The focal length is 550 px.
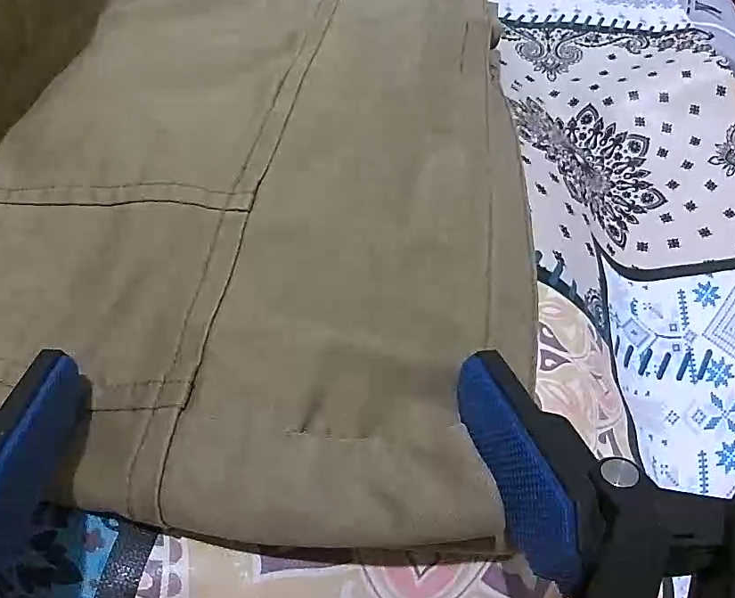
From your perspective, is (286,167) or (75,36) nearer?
(286,167)

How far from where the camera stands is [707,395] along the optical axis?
0.195 metres

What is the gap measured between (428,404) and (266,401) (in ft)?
0.109

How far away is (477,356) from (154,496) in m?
0.068

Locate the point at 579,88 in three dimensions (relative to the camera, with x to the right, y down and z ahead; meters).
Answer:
(0.137, -0.124, 0.308)

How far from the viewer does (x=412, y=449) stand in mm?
106

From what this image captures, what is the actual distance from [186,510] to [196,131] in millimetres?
108

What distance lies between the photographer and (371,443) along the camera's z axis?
0.349ft

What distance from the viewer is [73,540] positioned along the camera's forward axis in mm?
90

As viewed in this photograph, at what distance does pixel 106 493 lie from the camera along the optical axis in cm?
9.3

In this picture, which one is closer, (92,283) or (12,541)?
(12,541)

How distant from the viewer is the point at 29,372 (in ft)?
0.297

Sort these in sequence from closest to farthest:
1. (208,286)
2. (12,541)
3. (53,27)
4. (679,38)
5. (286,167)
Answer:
(12,541) < (208,286) < (286,167) < (53,27) < (679,38)

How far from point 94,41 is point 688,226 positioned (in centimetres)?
28.8

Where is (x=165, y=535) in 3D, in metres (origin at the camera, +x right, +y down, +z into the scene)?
(-0.037, 0.047, 0.094)

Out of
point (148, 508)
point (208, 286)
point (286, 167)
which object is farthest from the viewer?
point (286, 167)

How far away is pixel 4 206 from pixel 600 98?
310 millimetres

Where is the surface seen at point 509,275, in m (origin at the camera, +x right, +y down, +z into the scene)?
(0.037, -0.005, 0.139)

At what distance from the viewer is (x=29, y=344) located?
114 millimetres

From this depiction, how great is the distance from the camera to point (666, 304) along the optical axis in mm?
224

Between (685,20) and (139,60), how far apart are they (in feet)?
1.245

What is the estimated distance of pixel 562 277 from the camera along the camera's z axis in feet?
0.592

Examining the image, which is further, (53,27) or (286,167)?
(53,27)
